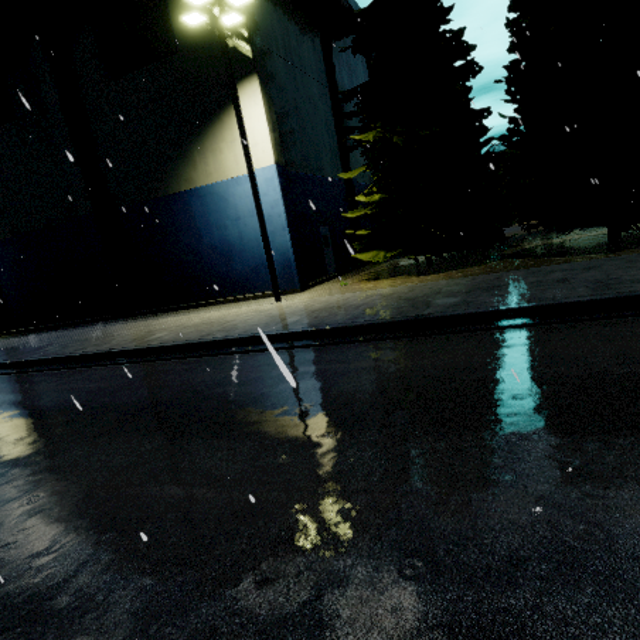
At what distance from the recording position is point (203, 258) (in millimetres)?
21661

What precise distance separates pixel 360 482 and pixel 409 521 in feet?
2.37

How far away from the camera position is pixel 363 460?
4.13 metres

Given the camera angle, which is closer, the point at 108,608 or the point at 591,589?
the point at 591,589

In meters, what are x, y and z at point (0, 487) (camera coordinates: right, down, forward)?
(-3.64, 1.93, 5.17)

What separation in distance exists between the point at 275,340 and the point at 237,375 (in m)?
2.03

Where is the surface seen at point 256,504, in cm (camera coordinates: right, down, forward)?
(-53, 157, 374)

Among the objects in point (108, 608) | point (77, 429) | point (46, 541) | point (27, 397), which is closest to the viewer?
point (108, 608)

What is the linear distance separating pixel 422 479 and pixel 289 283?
54.0ft

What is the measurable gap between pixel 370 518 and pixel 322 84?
2718 cm

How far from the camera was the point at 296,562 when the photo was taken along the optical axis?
9.59 feet

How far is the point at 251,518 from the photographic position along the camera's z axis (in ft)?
11.6

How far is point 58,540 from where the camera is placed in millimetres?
3805

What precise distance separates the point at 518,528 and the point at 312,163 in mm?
22854

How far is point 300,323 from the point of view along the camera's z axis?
1078cm

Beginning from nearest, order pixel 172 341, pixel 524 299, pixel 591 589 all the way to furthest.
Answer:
pixel 591 589, pixel 524 299, pixel 172 341

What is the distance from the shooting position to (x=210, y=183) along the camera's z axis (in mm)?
20637

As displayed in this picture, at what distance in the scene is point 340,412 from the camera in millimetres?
5428

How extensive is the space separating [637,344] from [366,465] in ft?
13.9

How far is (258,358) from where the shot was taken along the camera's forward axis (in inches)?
360

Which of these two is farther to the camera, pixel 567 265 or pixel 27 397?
pixel 567 265

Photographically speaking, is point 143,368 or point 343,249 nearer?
point 143,368

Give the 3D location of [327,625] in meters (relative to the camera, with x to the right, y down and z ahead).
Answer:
(0.04, 1.68, 2.37)
